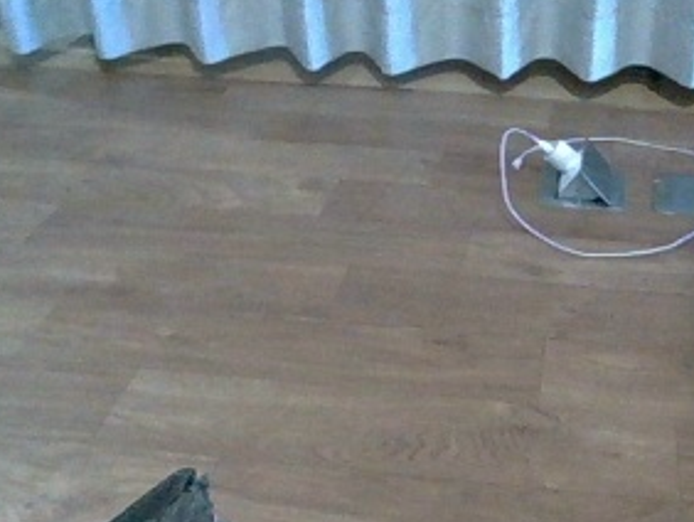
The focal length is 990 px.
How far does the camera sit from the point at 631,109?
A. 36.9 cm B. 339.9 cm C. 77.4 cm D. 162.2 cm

D.

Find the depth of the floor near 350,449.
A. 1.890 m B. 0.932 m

B.

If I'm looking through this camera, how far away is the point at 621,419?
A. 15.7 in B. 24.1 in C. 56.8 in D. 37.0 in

D.

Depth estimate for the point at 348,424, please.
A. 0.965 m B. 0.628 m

A.

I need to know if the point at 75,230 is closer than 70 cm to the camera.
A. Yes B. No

B.

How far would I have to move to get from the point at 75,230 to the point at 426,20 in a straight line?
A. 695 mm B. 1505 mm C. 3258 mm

A.

